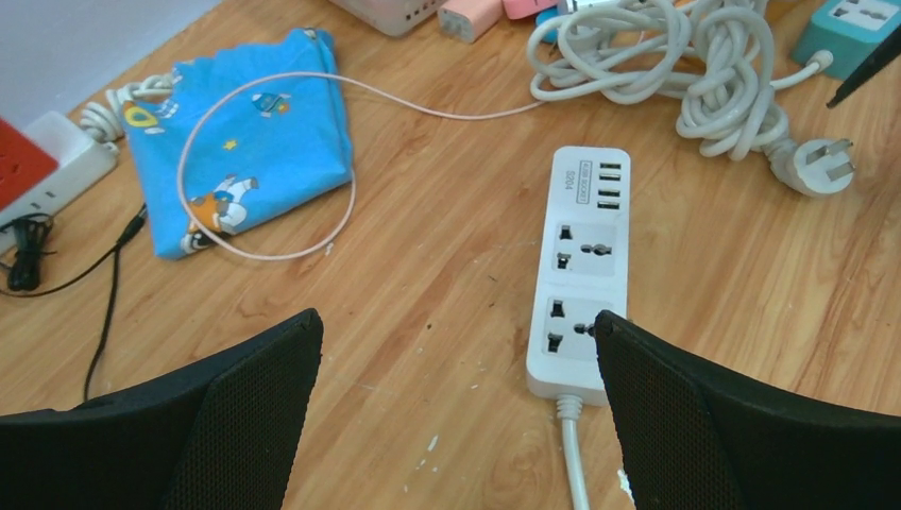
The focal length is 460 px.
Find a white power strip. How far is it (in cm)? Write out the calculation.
Position in the image: (583, 270)
Opposite edges: (539, 268), (626, 280)
Size in pixels = √((626 − 539)² + (280 − 268)²) = 88 px
Actual size ≈ 4.8 cm
Depth = focal length × actual size / size in pixels = 460 × 4.8 / 88 = 25.1 cm
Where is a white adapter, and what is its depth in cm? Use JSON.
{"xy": [85, 158], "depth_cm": 37.8}
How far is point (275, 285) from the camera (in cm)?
31.7
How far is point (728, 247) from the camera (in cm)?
28.4
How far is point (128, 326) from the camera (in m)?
0.317
